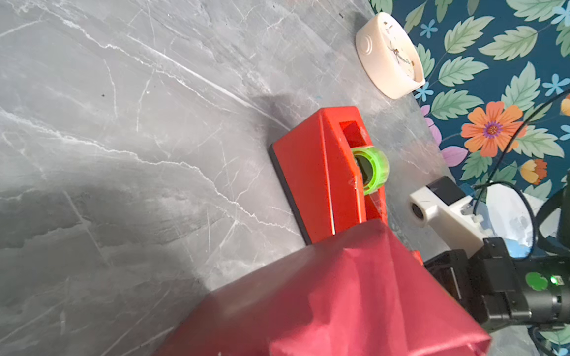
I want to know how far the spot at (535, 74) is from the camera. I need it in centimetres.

65 cm

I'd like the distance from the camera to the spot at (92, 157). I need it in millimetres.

196 mm

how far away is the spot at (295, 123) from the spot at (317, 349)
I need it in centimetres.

30 cm

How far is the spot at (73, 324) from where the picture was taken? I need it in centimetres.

15 cm

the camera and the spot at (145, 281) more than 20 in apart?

No

